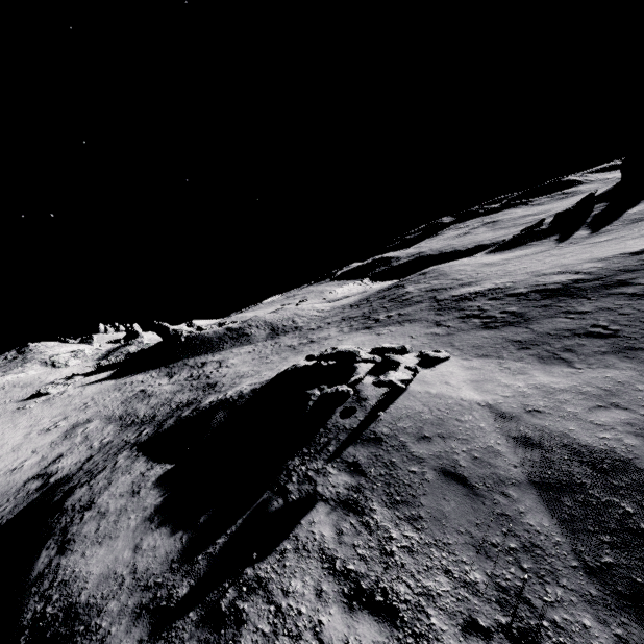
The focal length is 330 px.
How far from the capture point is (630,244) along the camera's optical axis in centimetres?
1948

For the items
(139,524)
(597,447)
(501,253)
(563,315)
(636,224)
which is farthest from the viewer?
(501,253)

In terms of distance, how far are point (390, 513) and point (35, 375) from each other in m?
54.6

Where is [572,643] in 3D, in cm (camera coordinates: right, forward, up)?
(349, 465, -447)

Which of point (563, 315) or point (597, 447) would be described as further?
point (563, 315)

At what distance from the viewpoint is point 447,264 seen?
3908cm

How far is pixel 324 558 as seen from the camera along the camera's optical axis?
6455 millimetres

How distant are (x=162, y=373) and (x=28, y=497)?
2036cm

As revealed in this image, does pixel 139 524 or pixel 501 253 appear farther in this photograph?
pixel 501 253

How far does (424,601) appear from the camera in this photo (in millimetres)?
5450

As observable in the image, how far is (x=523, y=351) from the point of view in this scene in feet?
38.4

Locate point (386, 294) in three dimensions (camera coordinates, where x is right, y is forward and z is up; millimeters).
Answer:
(6388, 32929, 2721)

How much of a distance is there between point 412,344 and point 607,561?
11.1 metres

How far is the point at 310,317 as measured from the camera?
40.5 metres

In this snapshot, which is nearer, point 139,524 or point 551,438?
point 551,438

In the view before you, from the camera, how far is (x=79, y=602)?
24.1 feet

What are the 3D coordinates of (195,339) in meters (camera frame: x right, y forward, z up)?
(-15.90, 42.18, -2.18)

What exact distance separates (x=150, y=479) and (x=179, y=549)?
15.5 ft

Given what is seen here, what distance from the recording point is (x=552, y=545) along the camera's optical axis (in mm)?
5782

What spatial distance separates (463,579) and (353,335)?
16.8 m

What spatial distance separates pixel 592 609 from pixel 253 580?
5.44 meters

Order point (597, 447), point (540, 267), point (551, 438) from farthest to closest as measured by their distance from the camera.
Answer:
point (540, 267)
point (551, 438)
point (597, 447)

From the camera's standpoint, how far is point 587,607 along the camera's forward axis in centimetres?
495
